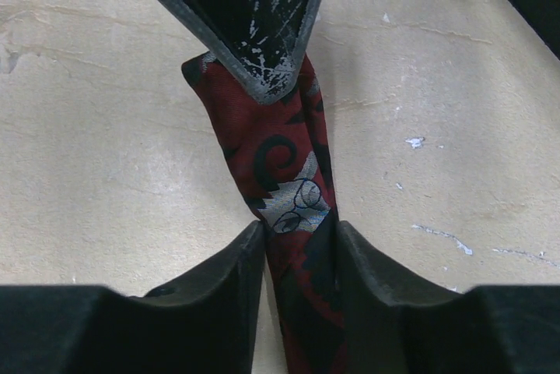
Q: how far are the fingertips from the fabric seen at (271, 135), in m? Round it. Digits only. 0.05
